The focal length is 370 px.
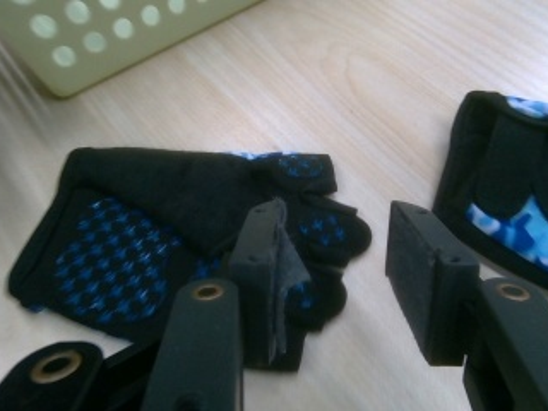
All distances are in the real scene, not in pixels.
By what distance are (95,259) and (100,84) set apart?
0.341ft

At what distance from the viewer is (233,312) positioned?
0.063 meters

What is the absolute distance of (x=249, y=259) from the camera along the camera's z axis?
73mm

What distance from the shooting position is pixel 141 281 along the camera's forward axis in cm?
13.8

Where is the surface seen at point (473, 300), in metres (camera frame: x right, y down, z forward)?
(0.039, 0.019, 0.069)

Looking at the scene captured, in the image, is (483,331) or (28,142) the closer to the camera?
(483,331)

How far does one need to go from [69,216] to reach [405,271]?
0.131m

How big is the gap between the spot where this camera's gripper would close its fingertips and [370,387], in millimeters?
61

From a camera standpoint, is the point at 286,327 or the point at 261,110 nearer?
the point at 286,327

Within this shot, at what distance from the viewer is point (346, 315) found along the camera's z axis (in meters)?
0.138

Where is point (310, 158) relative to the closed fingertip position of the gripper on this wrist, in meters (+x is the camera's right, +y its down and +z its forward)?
(-0.001, -0.027, 0.050)

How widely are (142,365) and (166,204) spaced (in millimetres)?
90

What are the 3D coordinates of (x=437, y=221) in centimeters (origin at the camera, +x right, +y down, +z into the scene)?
(3.8, 0.4, 8.4)

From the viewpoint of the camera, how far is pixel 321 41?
208 millimetres

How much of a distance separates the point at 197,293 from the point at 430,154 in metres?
0.138

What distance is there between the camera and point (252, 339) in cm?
7.5

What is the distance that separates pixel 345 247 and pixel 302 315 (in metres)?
0.031

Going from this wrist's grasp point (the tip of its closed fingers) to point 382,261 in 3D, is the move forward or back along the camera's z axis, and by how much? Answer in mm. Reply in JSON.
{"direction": "forward", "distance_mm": 35}

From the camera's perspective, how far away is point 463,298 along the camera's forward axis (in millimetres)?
71

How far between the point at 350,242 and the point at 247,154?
6.2 centimetres

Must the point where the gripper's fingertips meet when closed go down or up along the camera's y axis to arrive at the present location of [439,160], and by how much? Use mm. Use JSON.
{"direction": "up", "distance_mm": 28}

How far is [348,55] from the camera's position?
0.202 m

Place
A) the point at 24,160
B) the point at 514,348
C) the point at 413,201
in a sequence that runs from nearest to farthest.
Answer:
the point at 514,348, the point at 413,201, the point at 24,160

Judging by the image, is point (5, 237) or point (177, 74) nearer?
point (5, 237)

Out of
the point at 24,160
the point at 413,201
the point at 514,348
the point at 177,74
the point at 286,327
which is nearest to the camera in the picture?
the point at 514,348

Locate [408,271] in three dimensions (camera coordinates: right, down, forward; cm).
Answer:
(3.2, 1.6, 8.6)

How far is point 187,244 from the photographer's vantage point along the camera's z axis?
0.145 m
